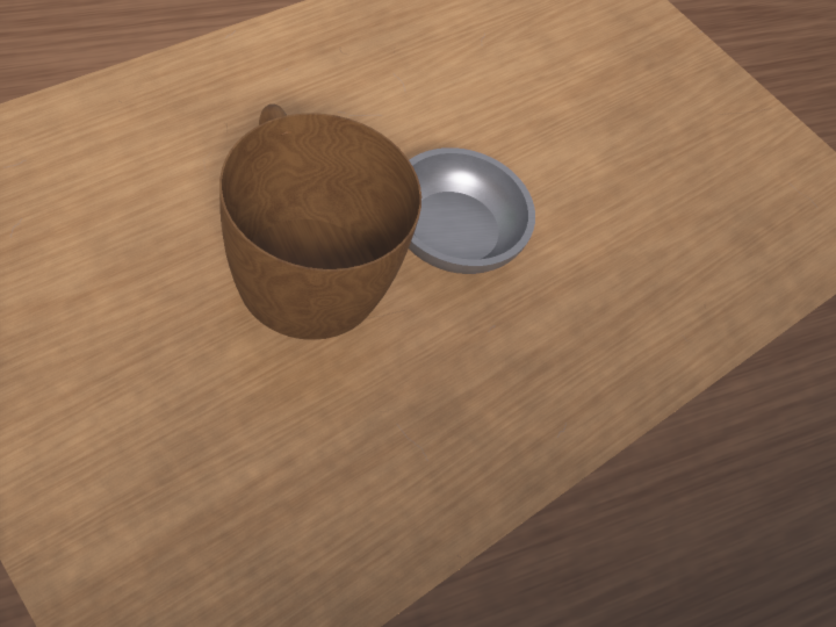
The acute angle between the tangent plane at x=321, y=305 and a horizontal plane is 85°.
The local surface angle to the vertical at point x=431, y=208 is 90°.
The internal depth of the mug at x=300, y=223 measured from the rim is 0.076 metres.
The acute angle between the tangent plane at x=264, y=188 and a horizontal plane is 82°.
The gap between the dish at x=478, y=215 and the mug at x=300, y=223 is 0.008 metres.
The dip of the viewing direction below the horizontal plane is 56°.
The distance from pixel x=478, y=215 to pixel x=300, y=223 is 0.108 metres.
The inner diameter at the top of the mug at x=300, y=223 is 0.096 metres.
